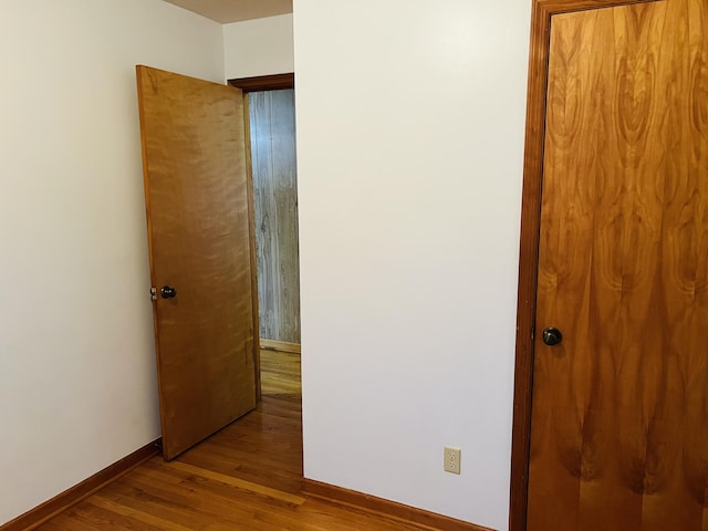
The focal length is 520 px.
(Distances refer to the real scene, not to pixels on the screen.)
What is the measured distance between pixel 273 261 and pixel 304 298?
87.5 inches

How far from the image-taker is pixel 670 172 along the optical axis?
1676 millimetres

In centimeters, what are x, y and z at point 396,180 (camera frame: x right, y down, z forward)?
(17, -34, 209)

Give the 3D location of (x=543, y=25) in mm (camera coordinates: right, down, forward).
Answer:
(636, -803, 1757)

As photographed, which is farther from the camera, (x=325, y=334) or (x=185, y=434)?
(x=185, y=434)

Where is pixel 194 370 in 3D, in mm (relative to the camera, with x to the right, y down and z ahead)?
(-889, 582, 2916)

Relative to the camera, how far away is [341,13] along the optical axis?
6.83 ft

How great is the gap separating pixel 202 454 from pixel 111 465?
47cm

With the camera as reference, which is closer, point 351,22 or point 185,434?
point 351,22

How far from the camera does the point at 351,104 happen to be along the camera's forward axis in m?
2.13

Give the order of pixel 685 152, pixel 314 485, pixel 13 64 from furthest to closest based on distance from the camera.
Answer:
pixel 314 485, pixel 13 64, pixel 685 152

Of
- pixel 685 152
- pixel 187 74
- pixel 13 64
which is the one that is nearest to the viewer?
pixel 685 152

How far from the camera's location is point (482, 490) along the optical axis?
211 centimetres

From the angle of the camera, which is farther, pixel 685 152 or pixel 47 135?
pixel 47 135

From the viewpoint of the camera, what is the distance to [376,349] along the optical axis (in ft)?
7.32

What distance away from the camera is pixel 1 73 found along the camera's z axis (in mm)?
2025

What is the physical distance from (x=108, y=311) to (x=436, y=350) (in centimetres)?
159

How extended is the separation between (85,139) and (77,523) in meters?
1.69

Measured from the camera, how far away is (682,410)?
176cm

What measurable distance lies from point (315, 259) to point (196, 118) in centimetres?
112

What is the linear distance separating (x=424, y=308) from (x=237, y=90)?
1853mm

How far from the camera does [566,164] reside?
1.79 m

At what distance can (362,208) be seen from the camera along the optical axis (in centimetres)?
217
